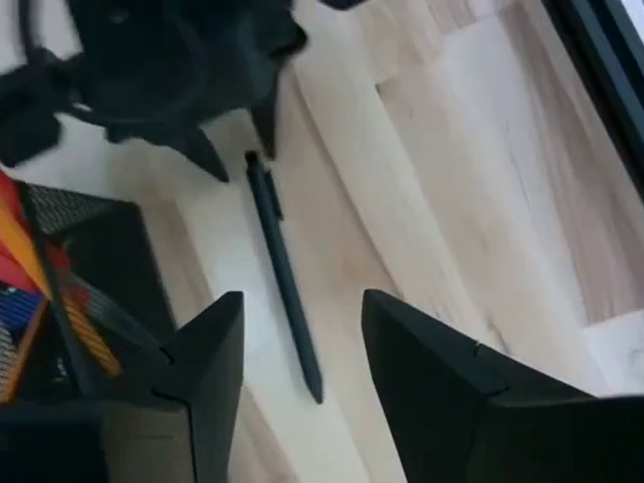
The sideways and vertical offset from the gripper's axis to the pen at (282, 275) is 0.1 inches to the left and 2.0 inches down.
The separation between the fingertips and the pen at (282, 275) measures 5.5 inches.
